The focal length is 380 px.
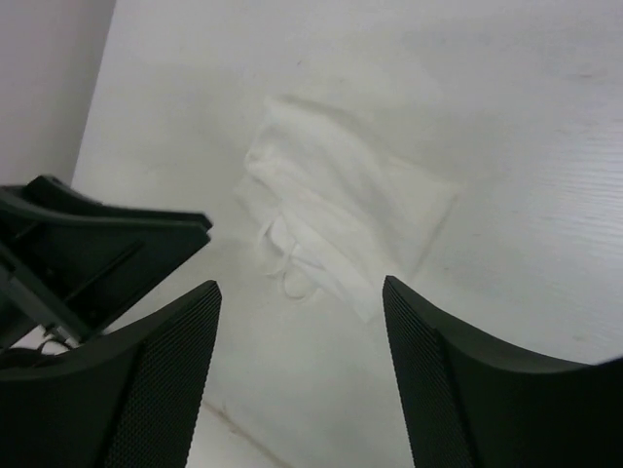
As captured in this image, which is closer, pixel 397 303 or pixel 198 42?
pixel 397 303

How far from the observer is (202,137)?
413 mm

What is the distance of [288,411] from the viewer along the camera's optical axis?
0.316m

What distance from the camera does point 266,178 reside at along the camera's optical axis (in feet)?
1.163

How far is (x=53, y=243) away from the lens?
0.199 metres

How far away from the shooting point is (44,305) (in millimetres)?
192

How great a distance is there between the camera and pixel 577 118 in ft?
0.730

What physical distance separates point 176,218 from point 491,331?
0.206 m

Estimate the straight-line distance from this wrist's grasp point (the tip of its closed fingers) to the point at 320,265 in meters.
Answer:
0.164

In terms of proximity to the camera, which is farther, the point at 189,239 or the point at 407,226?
the point at 407,226

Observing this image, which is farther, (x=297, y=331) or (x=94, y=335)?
(x=297, y=331)

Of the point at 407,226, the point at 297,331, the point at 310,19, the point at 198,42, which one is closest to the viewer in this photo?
the point at 407,226

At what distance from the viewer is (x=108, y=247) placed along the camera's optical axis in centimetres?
20.7

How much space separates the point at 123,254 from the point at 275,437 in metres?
0.207

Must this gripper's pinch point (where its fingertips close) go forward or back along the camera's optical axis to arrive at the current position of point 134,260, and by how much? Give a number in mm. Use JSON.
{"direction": "forward", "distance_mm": 63}

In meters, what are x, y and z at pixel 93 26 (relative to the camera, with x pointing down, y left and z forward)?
(-0.343, 0.357, 0.616)

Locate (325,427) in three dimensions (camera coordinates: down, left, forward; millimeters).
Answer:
(147, -10, 295)

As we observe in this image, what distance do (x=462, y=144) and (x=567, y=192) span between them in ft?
0.229

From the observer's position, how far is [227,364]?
36.0 cm

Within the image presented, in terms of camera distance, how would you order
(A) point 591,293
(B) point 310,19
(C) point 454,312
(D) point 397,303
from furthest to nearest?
(B) point 310,19, (C) point 454,312, (A) point 591,293, (D) point 397,303

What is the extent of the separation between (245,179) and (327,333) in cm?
16.6

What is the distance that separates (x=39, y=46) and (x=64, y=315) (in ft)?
1.866

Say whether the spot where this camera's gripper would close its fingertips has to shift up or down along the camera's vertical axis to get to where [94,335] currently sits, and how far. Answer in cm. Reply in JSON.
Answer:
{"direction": "down", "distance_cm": 3.3}

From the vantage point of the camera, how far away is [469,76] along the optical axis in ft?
0.853

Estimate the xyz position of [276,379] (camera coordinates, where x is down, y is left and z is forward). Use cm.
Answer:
(12.1, 3.1, 32.6)

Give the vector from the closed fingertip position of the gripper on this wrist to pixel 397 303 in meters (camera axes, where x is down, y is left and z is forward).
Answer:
(0.002, -0.032, -0.027)

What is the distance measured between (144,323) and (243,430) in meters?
0.282
